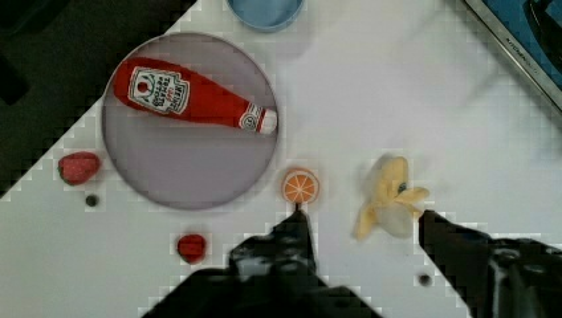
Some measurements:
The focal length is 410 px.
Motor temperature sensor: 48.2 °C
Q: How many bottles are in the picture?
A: One bottle
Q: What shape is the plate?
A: The plate is round.
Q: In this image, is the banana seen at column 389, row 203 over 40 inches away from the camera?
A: no
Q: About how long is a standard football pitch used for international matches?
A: About 100 to 110 metres
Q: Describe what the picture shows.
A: A white surface seen from above holds a grey plate with a red bottle on it, along with a toy-like orange slice, small red fruits, a yellow peeled item and part of a blue bowl, with dark gripper parts at the bottom edge.
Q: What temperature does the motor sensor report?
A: 48.2 °C
